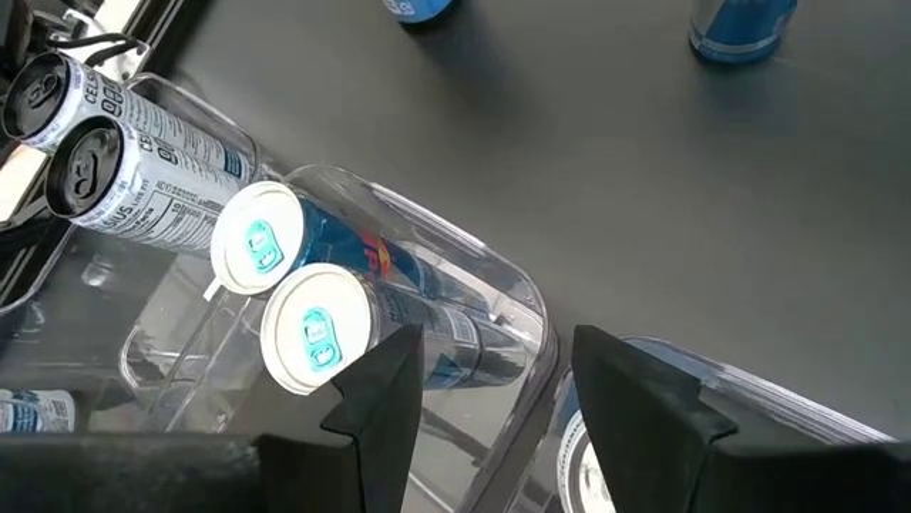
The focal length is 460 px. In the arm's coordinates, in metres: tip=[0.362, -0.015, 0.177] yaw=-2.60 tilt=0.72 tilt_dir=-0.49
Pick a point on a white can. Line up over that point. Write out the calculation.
White can: pixel (61, 93)
Where the gripper would land: (601, 359)
Gap right in the image ≈ -0.259 m
Gap up in the image ≈ 0.144 m
Image right, in the arm's axes = (cos(yaw), sin(yaw)) = (cos(-2.60), sin(-2.60)) = (-0.857, -0.516)
Image up, in the arm's axes = (-sin(yaw), cos(yaw)) = (0.516, -0.857)
Move = gap right × image right + gap up × image up = -0.259 × (-0.857, -0.516) + 0.144 × (0.516, -0.857) = (0.296, 0.010) m
Target = tip + move = (0.362, -0.015) + (0.296, 0.010) = (0.658, -0.005) m
Length of the move = √(0.296² + 0.010²) = 0.296 m
Already lined up (within 0.02 m)? 0.296 ≥ 0.02, so no
